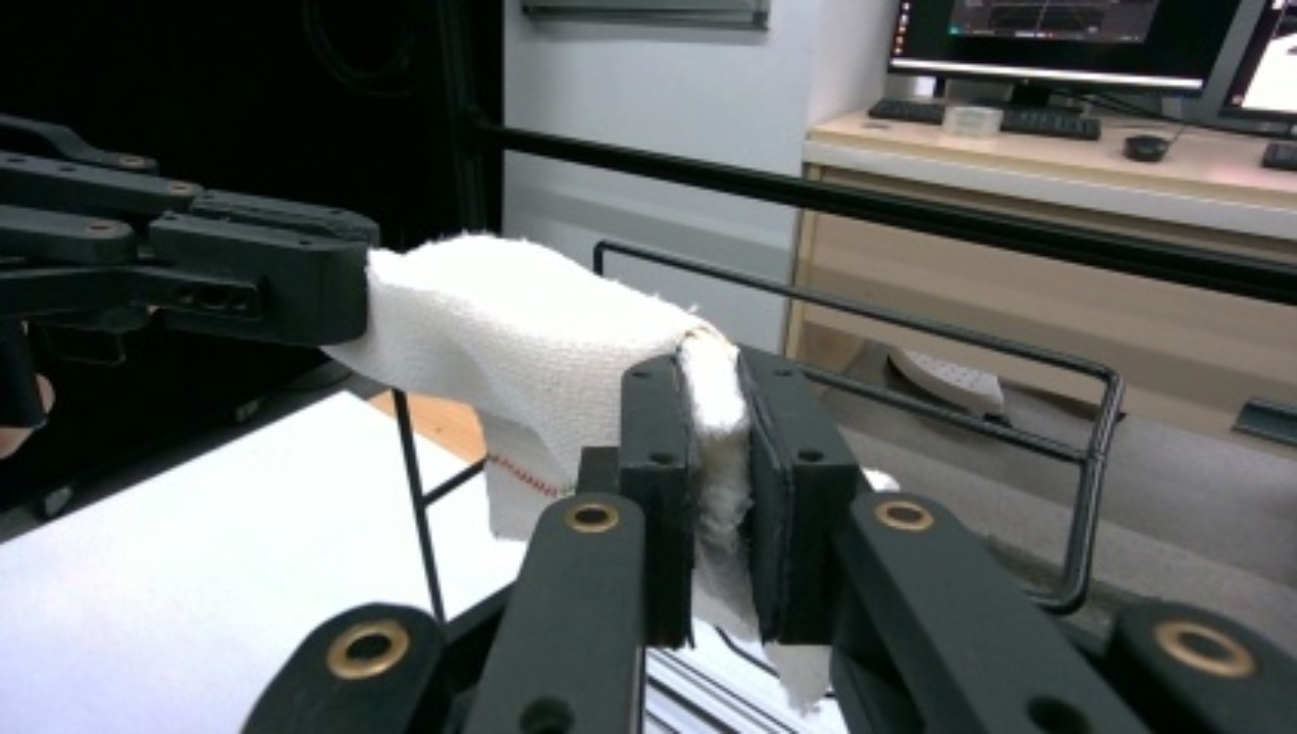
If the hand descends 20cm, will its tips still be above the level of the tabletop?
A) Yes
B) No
A) Yes
